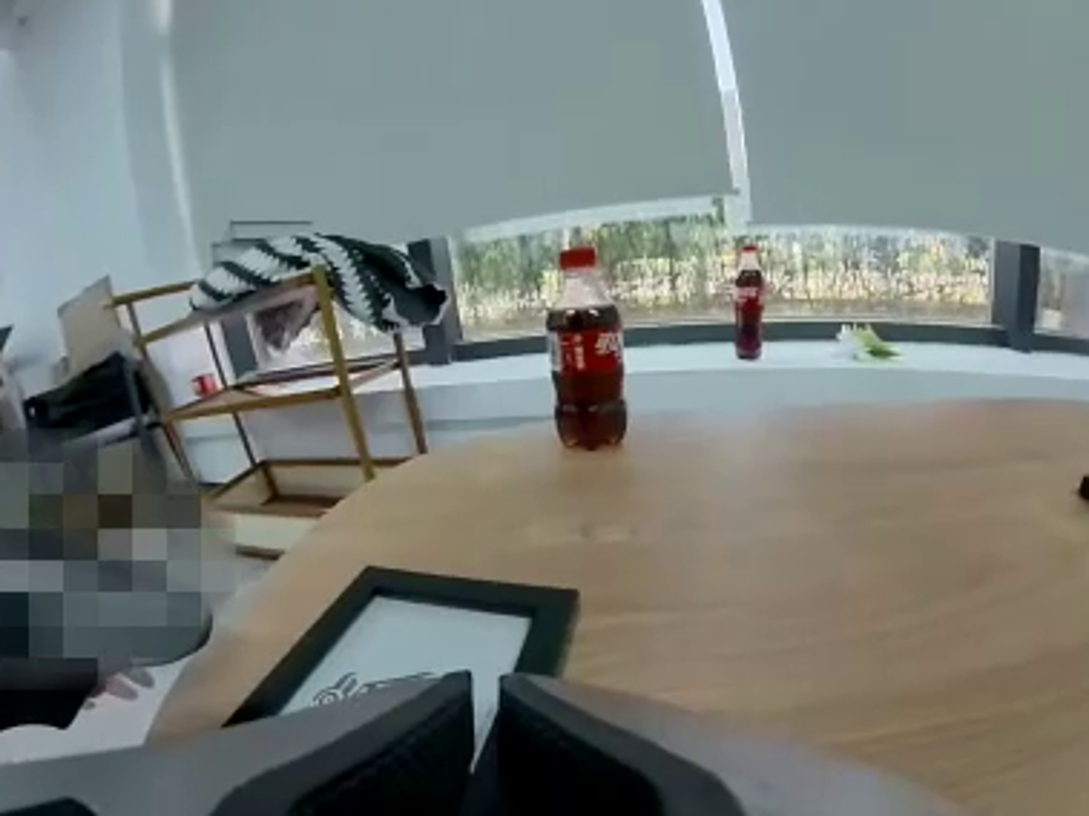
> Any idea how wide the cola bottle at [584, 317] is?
I'd estimate 5.6 cm.
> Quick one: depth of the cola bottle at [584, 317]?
31.3 cm from the camera.
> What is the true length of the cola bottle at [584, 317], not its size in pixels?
My estimate is 15.9 cm.
